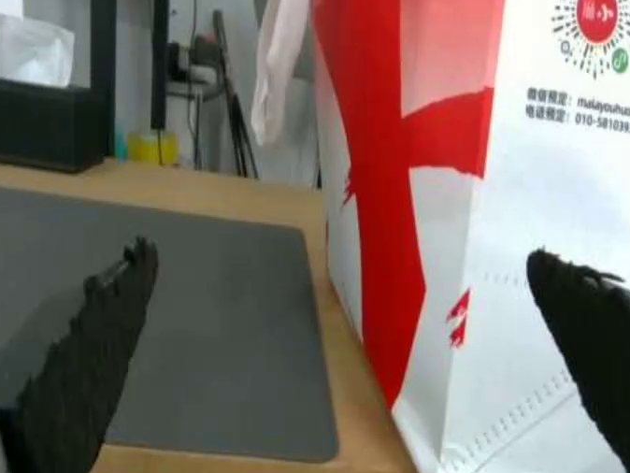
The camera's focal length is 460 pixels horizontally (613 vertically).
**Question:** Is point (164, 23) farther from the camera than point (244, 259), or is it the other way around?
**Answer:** point (164, 23)

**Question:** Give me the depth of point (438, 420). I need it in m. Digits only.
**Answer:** 0.237

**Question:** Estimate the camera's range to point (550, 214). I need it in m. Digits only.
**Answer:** 0.218

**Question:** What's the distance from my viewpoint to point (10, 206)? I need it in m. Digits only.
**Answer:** 0.526

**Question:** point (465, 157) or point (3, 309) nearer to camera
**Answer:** point (465, 157)

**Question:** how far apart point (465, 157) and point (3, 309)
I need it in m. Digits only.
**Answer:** 0.338

